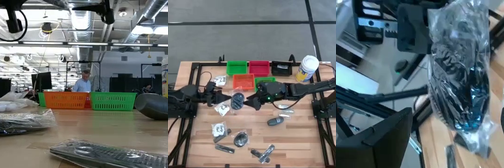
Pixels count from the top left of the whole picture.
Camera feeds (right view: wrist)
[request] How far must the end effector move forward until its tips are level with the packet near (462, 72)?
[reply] Still 3.0 cm.
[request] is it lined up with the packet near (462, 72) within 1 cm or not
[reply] No.
